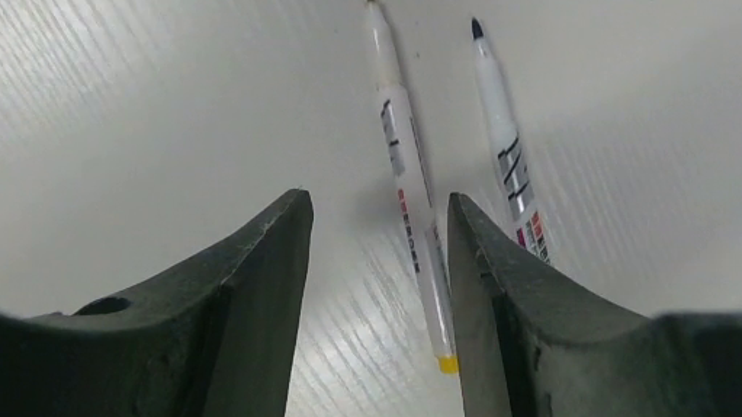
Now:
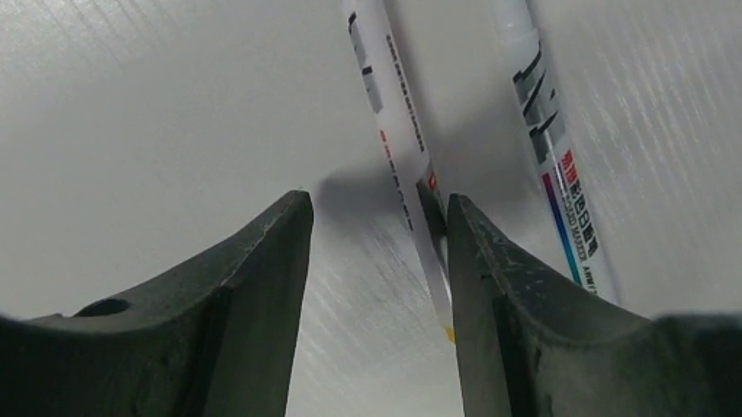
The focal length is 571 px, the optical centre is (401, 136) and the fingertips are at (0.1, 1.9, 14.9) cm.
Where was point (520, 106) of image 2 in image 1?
[502, 176]
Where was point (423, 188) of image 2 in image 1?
[429, 237]
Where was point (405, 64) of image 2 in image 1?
[420, 141]
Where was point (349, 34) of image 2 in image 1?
[380, 115]
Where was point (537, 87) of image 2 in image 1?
[515, 163]
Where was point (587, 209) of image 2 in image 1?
[549, 258]
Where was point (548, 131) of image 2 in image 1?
[521, 196]
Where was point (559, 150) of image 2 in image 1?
[529, 210]
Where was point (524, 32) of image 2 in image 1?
[507, 123]
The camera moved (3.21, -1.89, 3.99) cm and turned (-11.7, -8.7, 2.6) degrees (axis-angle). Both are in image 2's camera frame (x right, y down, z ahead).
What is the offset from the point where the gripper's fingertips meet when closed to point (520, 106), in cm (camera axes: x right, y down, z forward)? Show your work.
Match in image 1: (502, 176)
Lens distortion: small
Without the rotation = (502, 176) rotated by (11.7, 8.7, -2.6) degrees = (595, 51)
Disparity in x = 595 - 520 = 75 px
Pixels from centre = 595 - 401 = 194 px
Depth = (focal length * move right - pixels from centre * move ahead) / disparity = (571 * 3.21 - 194 * 3.99) / 75 = (1832.91 - 774.06) / 75 = 1058.85 / 75 = 14.1 cm
Right of the camera = (x - centre x) * depth / focal length = (520 - 401) * 14.1 / 571 = 2.9 cm
Down from the camera = (y - centre y) * depth / focal length = (106 - 136) * 14.1 / 571 = -0.7 cm
From the fingertips = (right, down, depth) - fingertips = (2.9, -0.7, 14.1) - (0.1, 1.9, 14.9) = (2.8, -2.6, -0.8) cm
If I closed now, would that point be between the fingertips? no
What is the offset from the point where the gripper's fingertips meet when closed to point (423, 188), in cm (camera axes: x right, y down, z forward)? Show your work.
Match in image 1: (429, 237)
Lens distortion: small
Without the rotation = (429, 237) rotated by (11.7, 8.7, -2.6) degrees = (518, 117)
Disparity in x = 518 - 423 = 95 px
Pixels from centre = 518 - 401 = 117 px
Depth = (focal length * move right - pixels from centre * move ahead) / disparity = (571 * 3.21 - 117 * 3.99) / 95 = (1832.91 - 466.83) / 95 = 1366.08 / 95 = 14.4 cm
Right of the camera = (x - centre x) * depth / focal length = (423 - 401) * 14.4 / 571 = 0.6 cm
Down from the camera = (y - centre y) * depth / focal length = (188 - 136) * 14.4 / 571 = 1.3 cm
From the fingertips = (right, down, depth) - fingertips = (0.6, 1.3, 14.4) - (0.1, 1.9, 14.9) = (0.5, -0.6, -0.5) cm
If I closed now, would that point be between the fingertips? yes
